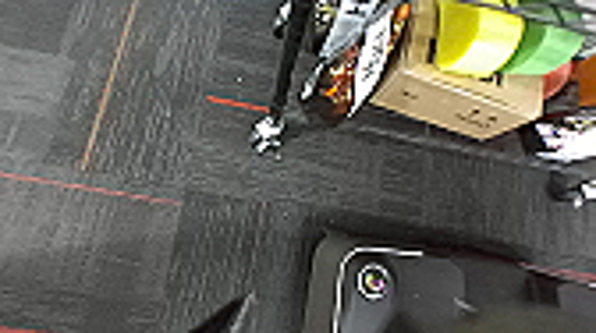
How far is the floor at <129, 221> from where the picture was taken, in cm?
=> Around 72.3 centimetres.
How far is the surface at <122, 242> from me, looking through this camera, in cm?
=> Maybe 71.2 centimetres.
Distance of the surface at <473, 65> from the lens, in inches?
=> Estimated at 19.7 inches.
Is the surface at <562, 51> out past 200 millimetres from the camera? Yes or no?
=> yes
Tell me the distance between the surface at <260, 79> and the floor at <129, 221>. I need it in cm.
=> I'd say 47.3 centimetres.
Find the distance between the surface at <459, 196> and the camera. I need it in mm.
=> It's roughly 866 millimetres from the lens.
